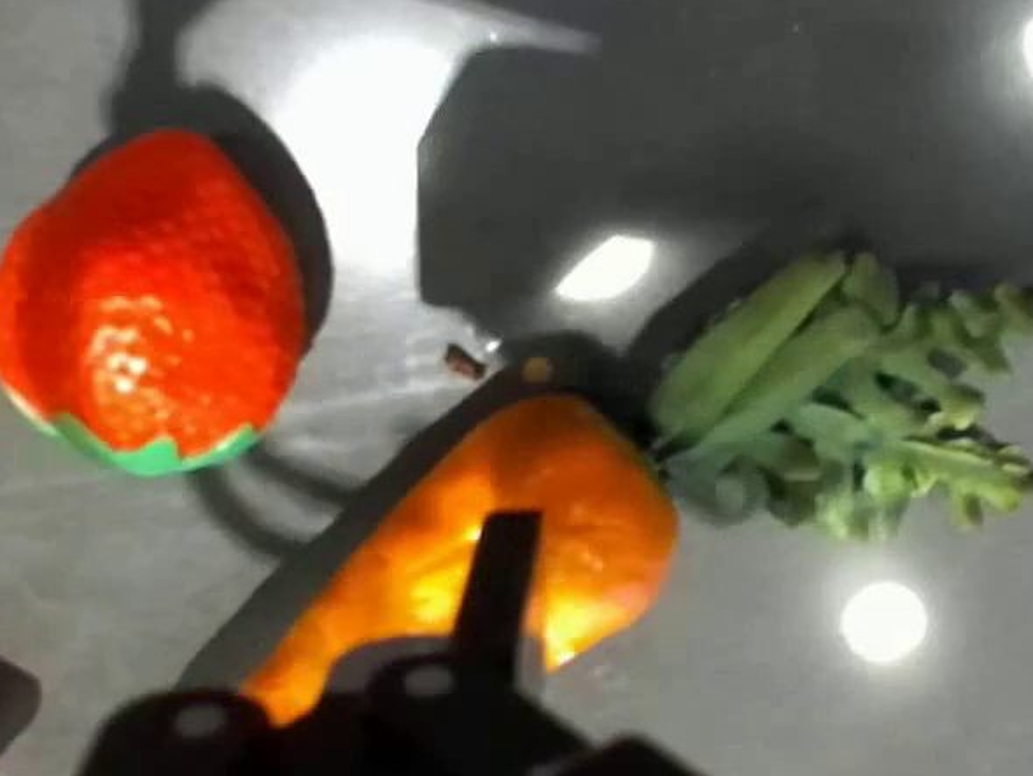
(1) Does a 8cm opening suffice to grasp the strawberry at (140, 316) across its width? (Y/N)
Solution: Y
